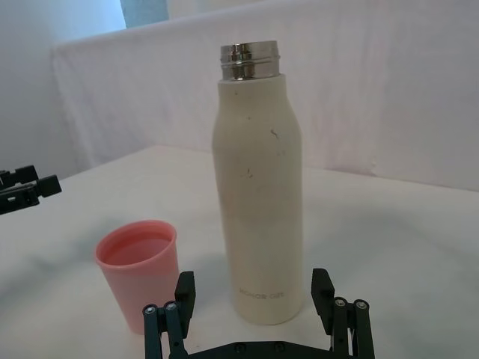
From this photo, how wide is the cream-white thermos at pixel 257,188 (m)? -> About 0.062 metres across.
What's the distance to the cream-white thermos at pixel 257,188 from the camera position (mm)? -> About 202 millimetres from the camera.
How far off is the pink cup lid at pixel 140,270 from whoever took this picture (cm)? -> Depth: 22.2 centimetres.
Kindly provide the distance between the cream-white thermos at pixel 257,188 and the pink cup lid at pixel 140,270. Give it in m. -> Roughly 0.109 metres.
